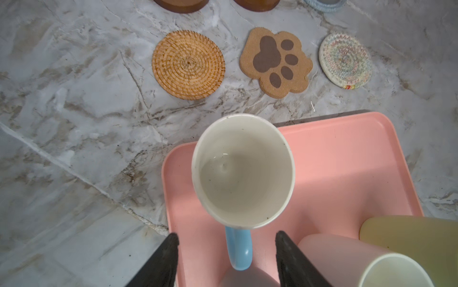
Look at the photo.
- What is the 3D position of the light blue cup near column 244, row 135 relative to the camera, given as x, y, z in mm with axes x forward, y right, z up?
= (159, 18, 12)
